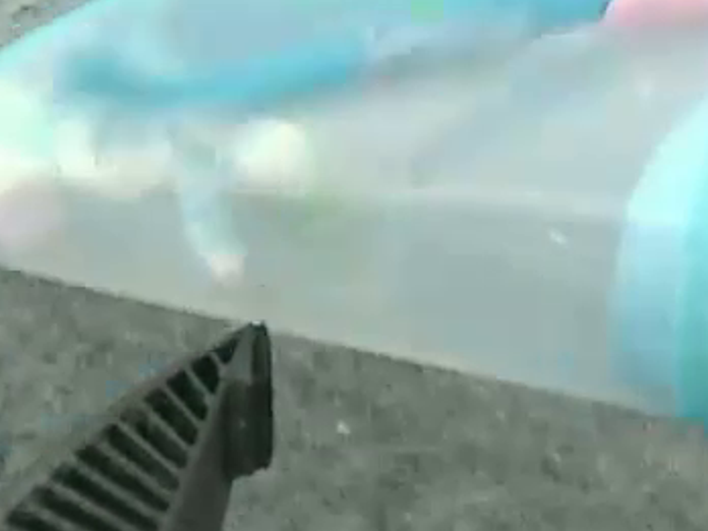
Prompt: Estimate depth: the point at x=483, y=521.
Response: ~23.5 centimeters.

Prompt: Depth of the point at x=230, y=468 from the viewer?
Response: ~11.9 centimeters.

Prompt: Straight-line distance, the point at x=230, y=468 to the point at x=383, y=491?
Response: ~12.2 centimeters.

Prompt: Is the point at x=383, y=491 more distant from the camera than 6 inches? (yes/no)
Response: Yes.

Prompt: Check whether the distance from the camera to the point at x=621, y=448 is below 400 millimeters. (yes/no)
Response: Yes.

